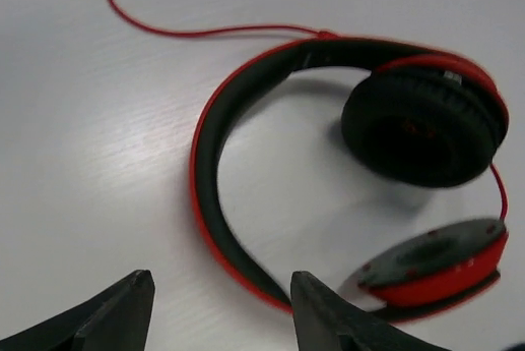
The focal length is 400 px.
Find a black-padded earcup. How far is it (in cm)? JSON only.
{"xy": [407, 129], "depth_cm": 23.8}
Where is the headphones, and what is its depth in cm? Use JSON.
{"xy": [425, 121], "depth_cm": 20.7}
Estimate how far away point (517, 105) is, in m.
0.31
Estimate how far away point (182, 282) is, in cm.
24.1
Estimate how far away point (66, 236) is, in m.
0.23
